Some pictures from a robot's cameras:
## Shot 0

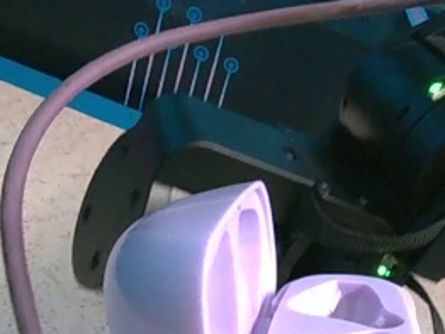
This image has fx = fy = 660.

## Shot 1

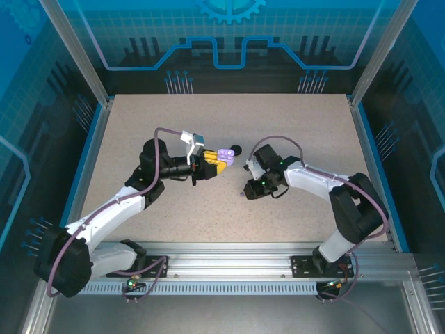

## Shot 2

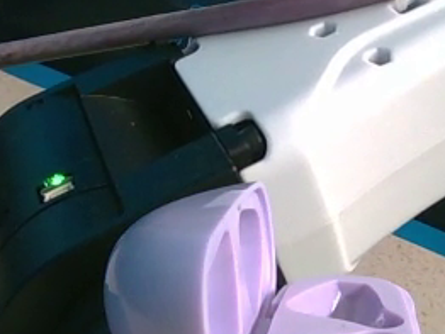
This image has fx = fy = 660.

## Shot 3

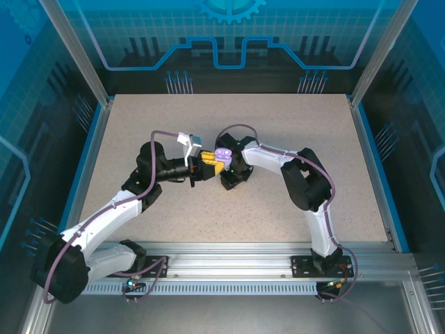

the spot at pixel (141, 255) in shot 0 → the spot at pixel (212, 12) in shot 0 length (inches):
27
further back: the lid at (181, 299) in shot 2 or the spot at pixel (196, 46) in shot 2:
spot at pixel (196, 46) in shot 2
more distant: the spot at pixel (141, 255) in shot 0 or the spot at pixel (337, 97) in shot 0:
spot at pixel (337, 97) in shot 0
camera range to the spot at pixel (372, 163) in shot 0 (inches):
9
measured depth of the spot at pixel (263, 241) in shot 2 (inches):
4
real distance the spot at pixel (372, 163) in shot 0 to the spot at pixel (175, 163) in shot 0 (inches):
3
